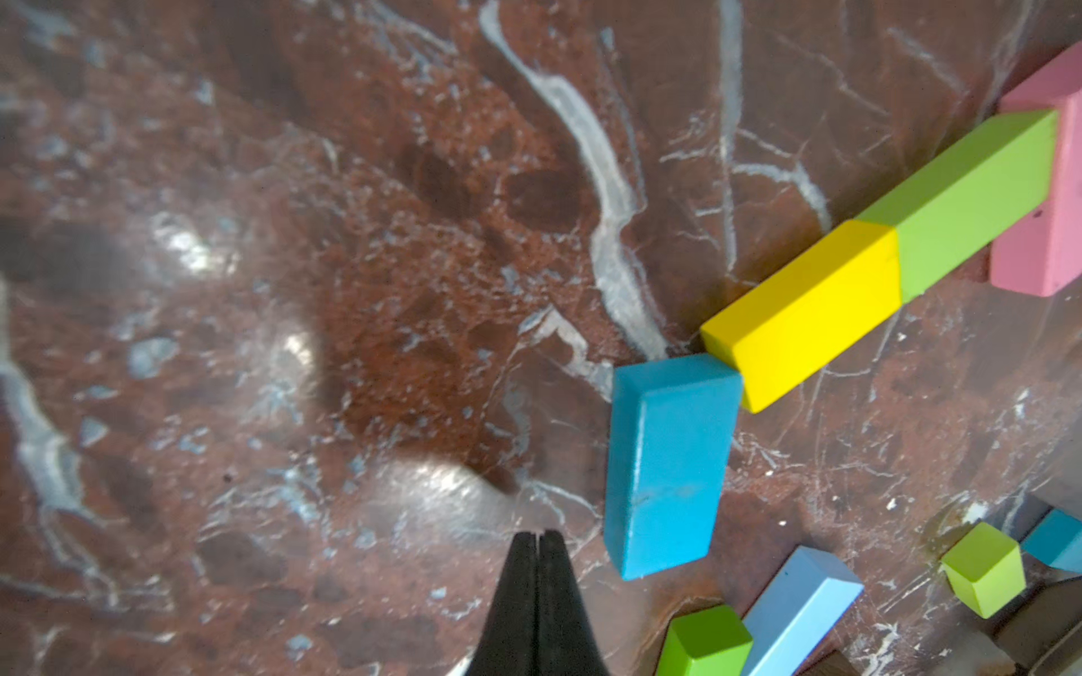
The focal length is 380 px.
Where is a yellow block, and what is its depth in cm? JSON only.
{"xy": [807, 311], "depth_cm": 9.5}
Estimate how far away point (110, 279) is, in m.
0.064
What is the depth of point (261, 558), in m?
0.091
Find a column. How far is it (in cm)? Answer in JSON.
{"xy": [965, 192], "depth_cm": 9.5}
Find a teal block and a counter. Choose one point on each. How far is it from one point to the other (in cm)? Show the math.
Teal block: pixel (666, 463), depth ≈ 9.7 cm
Counter: pixel (294, 294), depth ≈ 7.3 cm
Gap in the image plane ≈ 8.8 cm
Depth gap = 9.7 - 7.3 = 2.4 cm
Total distance = √(gap in the image plane² + depth gap²) = √(8.8² + 2.4²) = 9.1 cm
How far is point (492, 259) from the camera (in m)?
0.081
